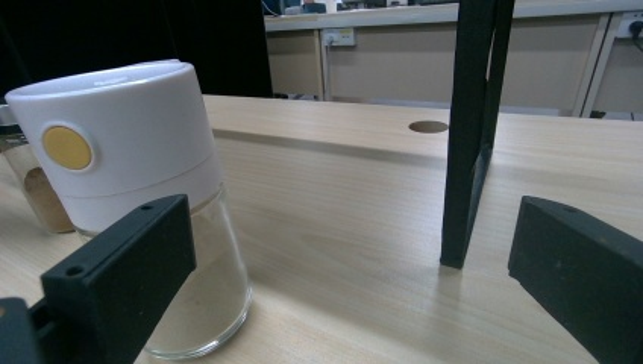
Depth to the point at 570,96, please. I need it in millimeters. 1315 mm
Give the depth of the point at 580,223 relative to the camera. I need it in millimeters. 73 mm
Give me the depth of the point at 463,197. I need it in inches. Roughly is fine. 8 in
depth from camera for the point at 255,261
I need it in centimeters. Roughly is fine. 25 cm
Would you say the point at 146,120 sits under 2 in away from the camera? Nope
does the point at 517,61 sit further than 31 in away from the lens Yep
